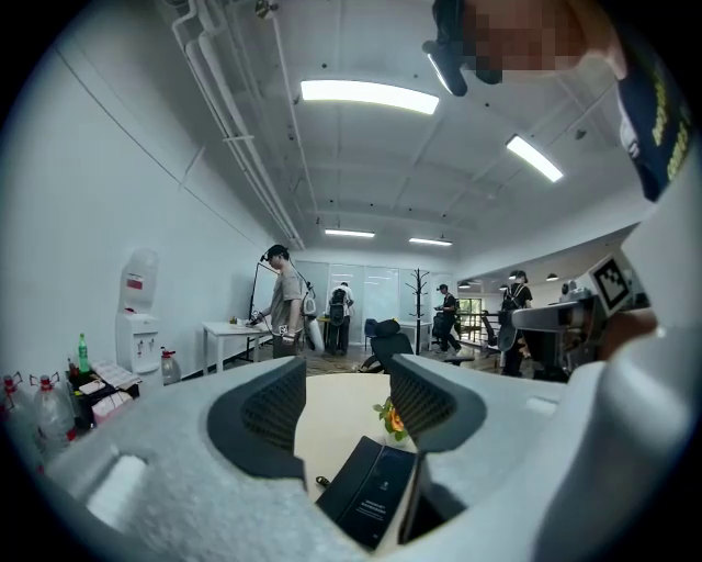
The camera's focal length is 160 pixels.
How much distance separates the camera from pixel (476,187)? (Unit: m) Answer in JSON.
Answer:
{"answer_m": 2.972}
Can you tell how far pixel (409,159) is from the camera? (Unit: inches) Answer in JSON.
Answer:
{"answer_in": 104.6}
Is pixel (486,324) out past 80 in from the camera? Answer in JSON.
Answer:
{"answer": true}
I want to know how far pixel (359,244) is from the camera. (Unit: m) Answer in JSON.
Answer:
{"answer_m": 5.265}
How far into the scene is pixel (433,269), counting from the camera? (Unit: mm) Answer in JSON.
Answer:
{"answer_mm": 5321}
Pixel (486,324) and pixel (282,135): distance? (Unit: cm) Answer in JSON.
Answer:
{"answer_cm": 571.9}
